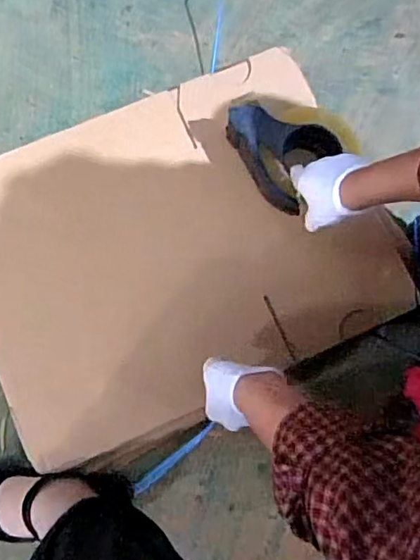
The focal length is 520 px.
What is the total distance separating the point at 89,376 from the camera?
67.7 cm

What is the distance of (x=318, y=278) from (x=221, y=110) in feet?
0.860

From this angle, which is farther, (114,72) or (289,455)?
(114,72)

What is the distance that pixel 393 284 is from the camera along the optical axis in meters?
0.675

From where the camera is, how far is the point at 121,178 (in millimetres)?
703

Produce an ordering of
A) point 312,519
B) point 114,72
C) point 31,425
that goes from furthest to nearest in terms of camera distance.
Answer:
point 114,72
point 31,425
point 312,519

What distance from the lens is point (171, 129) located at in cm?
70.8

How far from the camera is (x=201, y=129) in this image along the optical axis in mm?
709

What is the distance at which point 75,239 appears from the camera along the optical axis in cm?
70.2

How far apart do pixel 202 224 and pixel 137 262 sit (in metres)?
0.104

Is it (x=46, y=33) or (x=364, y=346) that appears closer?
(x=364, y=346)

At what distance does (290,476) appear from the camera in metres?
0.398

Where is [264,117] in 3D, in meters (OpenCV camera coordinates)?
(0.067, -0.200, 0.644)

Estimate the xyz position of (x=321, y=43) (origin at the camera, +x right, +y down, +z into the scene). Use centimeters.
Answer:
(16.8, -35.8, 79.1)

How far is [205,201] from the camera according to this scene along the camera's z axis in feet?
2.354

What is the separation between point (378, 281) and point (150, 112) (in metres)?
0.379

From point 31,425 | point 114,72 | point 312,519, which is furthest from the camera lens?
point 114,72

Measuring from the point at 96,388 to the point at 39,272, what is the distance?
170 mm

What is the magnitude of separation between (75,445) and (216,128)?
44.7 centimetres

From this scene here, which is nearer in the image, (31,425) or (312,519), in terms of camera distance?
(312,519)

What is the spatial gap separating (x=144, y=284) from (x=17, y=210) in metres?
0.193

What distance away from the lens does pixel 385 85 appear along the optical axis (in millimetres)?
782

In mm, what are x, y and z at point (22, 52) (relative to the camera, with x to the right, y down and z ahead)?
(-287, -347, 791)
